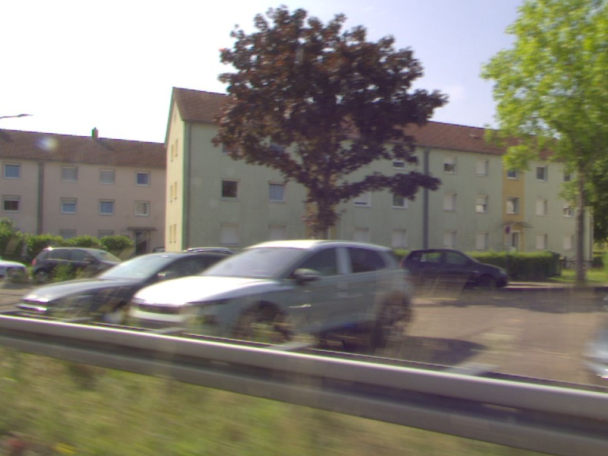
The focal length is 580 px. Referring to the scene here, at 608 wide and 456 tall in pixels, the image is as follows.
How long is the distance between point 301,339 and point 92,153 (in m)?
52.5

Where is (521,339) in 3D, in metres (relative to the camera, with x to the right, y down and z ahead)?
(3.62, 1.80, 9.35)

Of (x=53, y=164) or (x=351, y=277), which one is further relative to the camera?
(x=53, y=164)

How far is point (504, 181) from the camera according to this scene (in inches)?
1679

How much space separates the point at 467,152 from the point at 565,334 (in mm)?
33425

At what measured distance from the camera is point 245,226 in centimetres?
3650

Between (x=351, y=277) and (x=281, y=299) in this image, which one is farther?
(x=351, y=277)

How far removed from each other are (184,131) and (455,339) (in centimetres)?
2891

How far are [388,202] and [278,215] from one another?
768cm

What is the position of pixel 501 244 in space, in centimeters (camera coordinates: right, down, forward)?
(1480, 119, 4237)

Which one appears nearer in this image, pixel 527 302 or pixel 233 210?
pixel 527 302

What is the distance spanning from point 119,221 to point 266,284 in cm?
5064

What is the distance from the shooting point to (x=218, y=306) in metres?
6.91

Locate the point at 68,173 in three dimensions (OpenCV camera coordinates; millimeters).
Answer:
(-19855, -4484, 54717)

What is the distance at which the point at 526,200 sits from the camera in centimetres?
4330

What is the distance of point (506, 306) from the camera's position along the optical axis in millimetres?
14148

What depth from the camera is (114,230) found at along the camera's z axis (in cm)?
5546

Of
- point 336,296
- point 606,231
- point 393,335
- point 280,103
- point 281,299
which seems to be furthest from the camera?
point 606,231

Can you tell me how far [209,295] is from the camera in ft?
23.0

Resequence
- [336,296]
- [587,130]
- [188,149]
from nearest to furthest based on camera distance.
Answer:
[336,296] < [587,130] < [188,149]

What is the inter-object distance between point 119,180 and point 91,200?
9.21 feet

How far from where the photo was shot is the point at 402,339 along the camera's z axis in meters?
9.07

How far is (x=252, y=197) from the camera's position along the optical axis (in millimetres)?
36723
